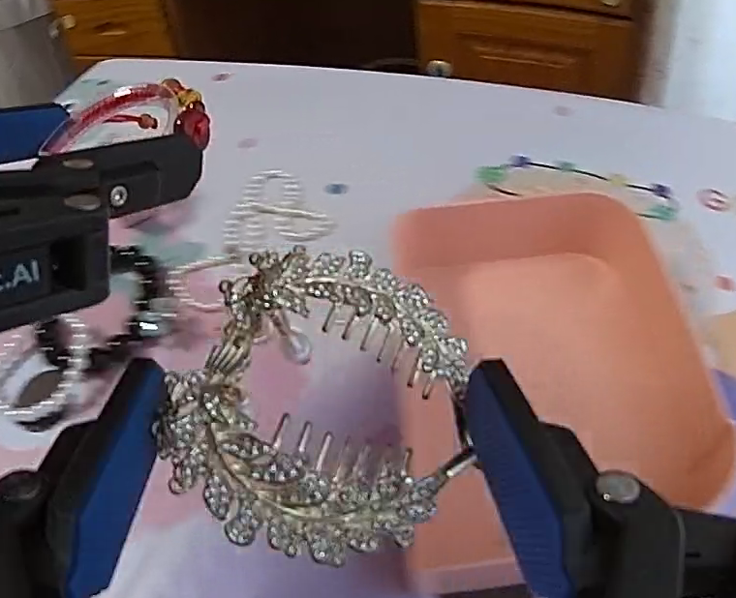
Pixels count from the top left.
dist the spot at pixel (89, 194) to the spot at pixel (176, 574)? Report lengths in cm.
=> 19.5
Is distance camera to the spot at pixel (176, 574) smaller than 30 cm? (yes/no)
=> yes
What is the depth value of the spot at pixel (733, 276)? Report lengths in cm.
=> 29.7
